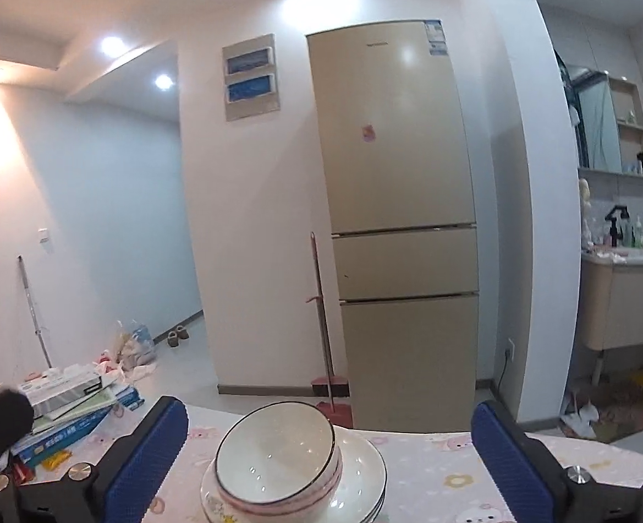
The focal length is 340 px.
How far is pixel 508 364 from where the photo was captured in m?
1.406

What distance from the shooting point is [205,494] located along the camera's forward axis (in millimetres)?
276

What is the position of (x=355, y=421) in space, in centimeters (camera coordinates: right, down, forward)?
(14.1, 66.7, 129.7)

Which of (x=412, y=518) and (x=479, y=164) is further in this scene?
(x=479, y=164)

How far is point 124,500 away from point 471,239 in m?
1.196

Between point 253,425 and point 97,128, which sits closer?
point 253,425

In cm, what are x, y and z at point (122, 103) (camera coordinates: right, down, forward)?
(-184.8, -154.0, 253.2)

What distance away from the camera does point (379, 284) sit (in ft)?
3.910

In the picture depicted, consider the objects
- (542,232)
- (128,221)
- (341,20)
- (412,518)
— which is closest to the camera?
(412,518)

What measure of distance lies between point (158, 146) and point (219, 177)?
200.7 cm

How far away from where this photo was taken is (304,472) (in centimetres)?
25.6

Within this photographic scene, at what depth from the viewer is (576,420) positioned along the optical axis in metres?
1.159

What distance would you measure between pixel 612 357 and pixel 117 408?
7.671ft

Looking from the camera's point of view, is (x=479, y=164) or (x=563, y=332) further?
(x=479, y=164)

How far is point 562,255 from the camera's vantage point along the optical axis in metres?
1.088

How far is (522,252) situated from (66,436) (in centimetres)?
156.1

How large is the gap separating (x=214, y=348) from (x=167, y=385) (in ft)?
2.016

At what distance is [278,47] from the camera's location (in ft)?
5.270

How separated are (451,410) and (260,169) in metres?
1.471

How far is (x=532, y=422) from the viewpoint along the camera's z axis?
3.958ft

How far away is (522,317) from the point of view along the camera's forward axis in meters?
1.241

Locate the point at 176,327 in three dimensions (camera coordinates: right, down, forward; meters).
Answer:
(-1.570, 0.679, 3.377)

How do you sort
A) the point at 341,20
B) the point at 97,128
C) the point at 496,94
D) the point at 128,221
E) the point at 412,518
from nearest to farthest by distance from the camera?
the point at 412,518, the point at 496,94, the point at 341,20, the point at 97,128, the point at 128,221
